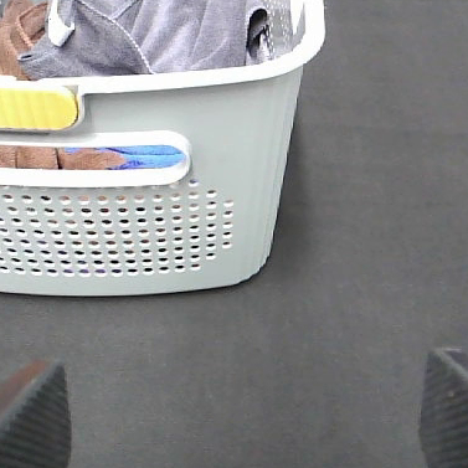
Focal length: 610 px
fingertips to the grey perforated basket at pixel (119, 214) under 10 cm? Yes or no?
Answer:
No.
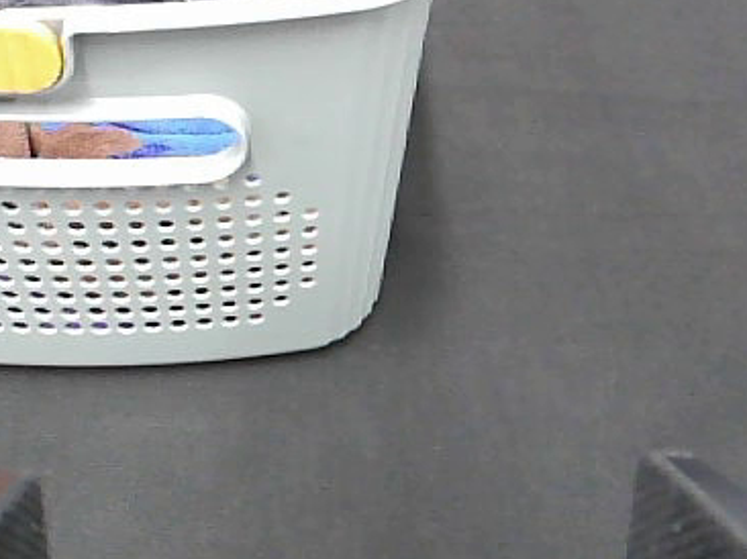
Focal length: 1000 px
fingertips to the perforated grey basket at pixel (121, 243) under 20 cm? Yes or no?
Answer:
No.
